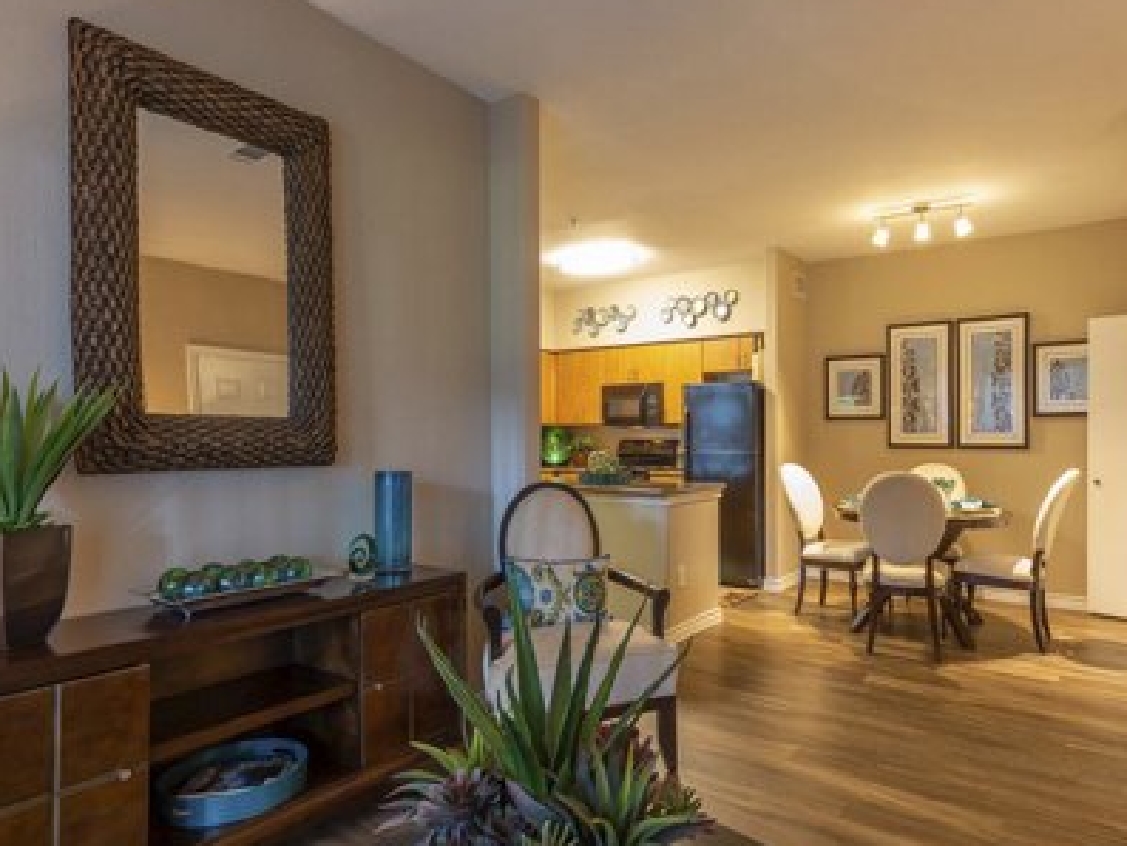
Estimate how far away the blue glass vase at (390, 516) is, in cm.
251.8
